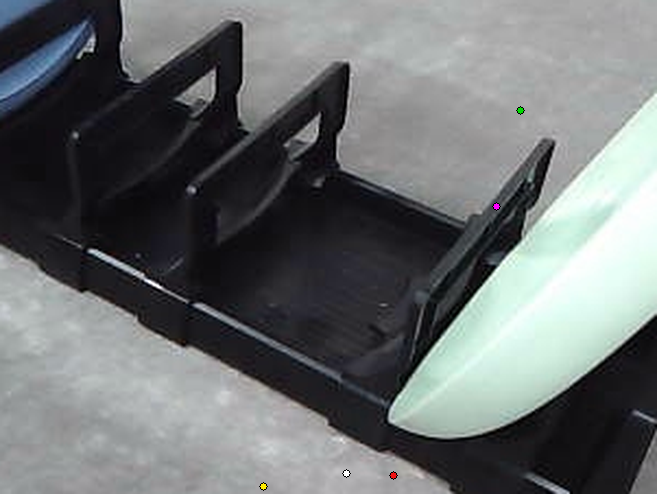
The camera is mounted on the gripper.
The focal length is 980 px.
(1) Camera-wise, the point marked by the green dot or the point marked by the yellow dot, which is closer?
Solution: the point marked by the yellow dot
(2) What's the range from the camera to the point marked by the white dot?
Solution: roughly 349 mm
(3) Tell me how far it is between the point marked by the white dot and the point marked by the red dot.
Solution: roughly 17 mm
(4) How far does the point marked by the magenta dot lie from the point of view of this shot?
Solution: roughly 349 mm
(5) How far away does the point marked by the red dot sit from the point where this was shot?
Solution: roughly 350 mm
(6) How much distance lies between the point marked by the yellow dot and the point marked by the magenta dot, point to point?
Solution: roughly 128 mm
